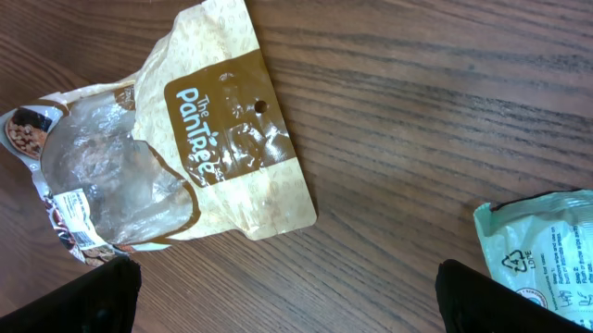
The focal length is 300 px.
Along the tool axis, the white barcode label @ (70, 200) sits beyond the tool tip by 0.120m.
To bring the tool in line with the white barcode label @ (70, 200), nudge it left.
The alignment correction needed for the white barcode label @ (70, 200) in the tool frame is 0.169m to the left and 0.046m down.
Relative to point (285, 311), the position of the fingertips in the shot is higher.
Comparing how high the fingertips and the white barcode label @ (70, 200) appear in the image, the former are lower.
